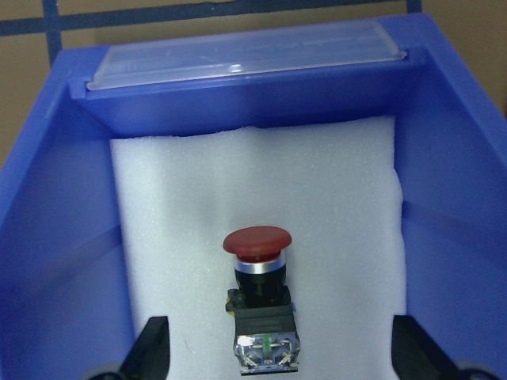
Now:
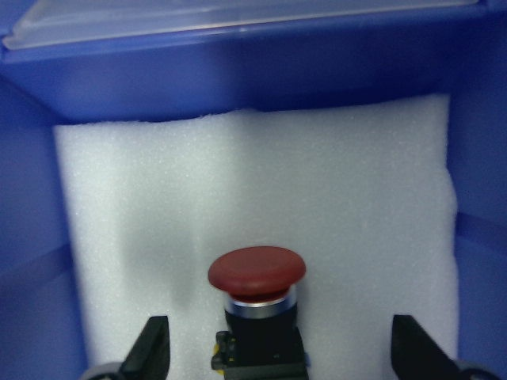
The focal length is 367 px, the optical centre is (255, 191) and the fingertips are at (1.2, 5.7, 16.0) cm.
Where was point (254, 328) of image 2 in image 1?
[256, 280]
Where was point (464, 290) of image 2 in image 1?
[408, 258]
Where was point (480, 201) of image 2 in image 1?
[418, 193]
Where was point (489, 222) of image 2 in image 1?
[422, 208]
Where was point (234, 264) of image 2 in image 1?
[241, 237]
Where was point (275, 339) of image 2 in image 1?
[270, 288]
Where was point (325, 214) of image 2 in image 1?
[307, 203]
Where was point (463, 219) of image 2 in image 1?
[407, 206]
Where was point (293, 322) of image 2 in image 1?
[283, 278]
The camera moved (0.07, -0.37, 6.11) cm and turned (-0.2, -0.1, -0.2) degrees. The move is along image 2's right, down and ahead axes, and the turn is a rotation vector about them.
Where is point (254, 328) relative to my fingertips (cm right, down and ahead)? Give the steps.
In image 1: (256, 280)
Lens distortion: small
With the camera's turn undone = (256, 280) rotated by (0.2, 0.1, 0.2) degrees = (256, 279)
Shift in y = 279 - 328 = -49 px
Pixels from centre = 279 - 191 = 88 px
Depth = (focal length * move down - pixels from centre * move ahead) / shift = (367 * (-0.37) - 88 * 6.11) / (-49) = (-135.79 - 537.68) / (-49) = -673.47 / (-49) = 13.7 cm
Right of the camera = (x - centre x) * depth / focal length = (254 - 255) * 13.7 / 367 = 0.0 cm
Down from the camera = (y - centre y) * depth / focal length = (328 - 191) * 13.7 / 367 = 5.1 cm
From the fingertips = (right, down, depth) - fingertips = (0.0, 5.1, 13.7) - (1.2, 5.7, 16.0) = (-1.2, -0.6, -2.3) cm
If I closed now, would that point be between the fingertips? yes
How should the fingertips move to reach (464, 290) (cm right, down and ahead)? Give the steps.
In image 1: (408, 258)
Lens distortion: small
With the camera's turn undone = (408, 258) rotated by (0.2, 0.1, 0.2) degrees = (408, 257)
Shift in x = 408 - 464 = -56 px
Pixels from centre = 408 - 255 = 153 px
Depth = (focal length * move right - pixels from centre * move ahead) / shift = (367 * 0.07 - 153 * 6.11) / (-56) = (25.69 - 934.83) / (-56) = -909.14 / (-56) = 16.2 cm
Right of the camera = (x - centre x) * depth / focal length = (464 - 255) * 16.2 / 367 = 9.2 cm
Down from the camera = (y - centre y) * depth / focal length = (290 - 191) * 16.2 / 367 = 4.4 cm
From the fingertips = (right, down, depth) - fingertips = (9.2, 4.4, 16.2) - (1.2, 5.7, 16.0) = (8.0, -1.3, 0.2) cm
If I closed now, would that point be between the fingertips? no
